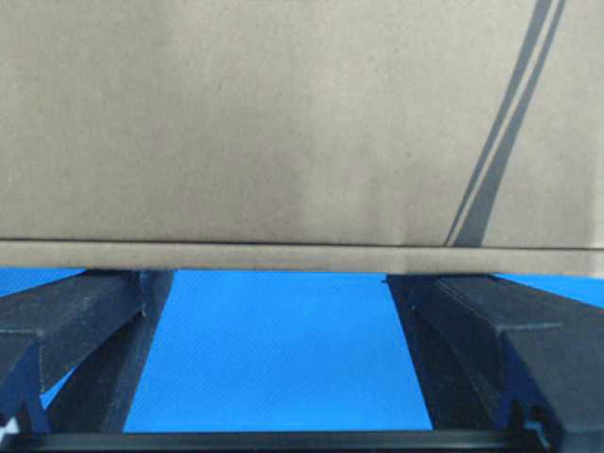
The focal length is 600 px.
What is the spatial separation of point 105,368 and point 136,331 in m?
0.01

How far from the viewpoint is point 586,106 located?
0.10 m

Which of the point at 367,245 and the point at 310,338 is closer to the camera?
the point at 367,245

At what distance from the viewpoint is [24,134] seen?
0.357ft

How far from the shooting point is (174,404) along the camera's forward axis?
211mm

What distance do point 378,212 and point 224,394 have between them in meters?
0.14

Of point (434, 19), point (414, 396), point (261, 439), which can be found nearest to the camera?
point (261, 439)

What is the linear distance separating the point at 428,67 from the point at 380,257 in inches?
1.34

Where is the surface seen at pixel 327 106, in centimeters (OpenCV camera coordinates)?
(0.6, -1.8, 9.3)

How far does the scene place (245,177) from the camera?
95 millimetres

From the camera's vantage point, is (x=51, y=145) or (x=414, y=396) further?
(x=414, y=396)

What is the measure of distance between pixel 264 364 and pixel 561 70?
14.7 cm

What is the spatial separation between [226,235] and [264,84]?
0.03 m

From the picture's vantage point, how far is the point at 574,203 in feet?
0.32

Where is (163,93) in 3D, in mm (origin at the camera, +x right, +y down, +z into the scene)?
(-20, -20, 92)

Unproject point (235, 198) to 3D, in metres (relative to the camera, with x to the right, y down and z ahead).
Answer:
(-0.009, -0.004, 0.095)

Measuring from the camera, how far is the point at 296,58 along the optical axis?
0.299 feet

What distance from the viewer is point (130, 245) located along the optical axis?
112 mm

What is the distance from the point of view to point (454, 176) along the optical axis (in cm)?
9.6

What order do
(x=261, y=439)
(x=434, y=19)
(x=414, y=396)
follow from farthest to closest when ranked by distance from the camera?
(x=414, y=396) → (x=434, y=19) → (x=261, y=439)

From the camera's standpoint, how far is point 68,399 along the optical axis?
11.6 cm

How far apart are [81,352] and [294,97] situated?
55 millimetres

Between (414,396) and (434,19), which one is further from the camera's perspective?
(414,396)
